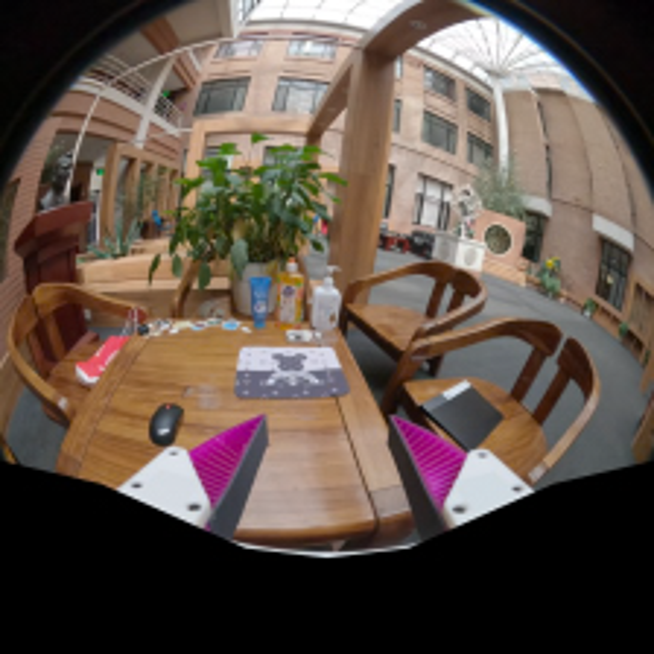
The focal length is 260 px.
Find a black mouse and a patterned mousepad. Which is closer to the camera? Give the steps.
Black mouse: pixel (164, 424), depth ~ 35.6 cm
Patterned mousepad: pixel (290, 372), depth ~ 60.1 cm
Depths: 35.6 < 60.1
Answer: black mouse
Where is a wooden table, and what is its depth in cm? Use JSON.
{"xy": [293, 439], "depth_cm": 42.0}
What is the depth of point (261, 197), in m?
1.119
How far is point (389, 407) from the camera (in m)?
0.968
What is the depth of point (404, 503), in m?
0.309
